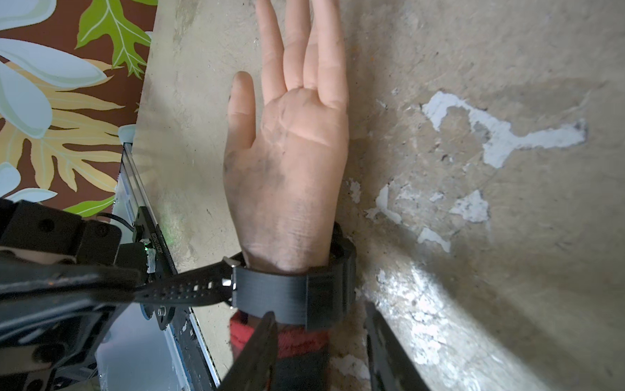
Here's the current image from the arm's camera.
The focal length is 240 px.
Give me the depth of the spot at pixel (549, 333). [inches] 3.7 inches.
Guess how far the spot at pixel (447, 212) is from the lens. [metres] 0.117 metres.
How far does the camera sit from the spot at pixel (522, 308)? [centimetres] 9.8 centimetres.
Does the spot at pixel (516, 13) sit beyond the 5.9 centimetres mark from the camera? Yes.
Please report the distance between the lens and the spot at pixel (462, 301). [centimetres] 11.3 centimetres.
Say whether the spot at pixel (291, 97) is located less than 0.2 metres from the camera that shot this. Yes.
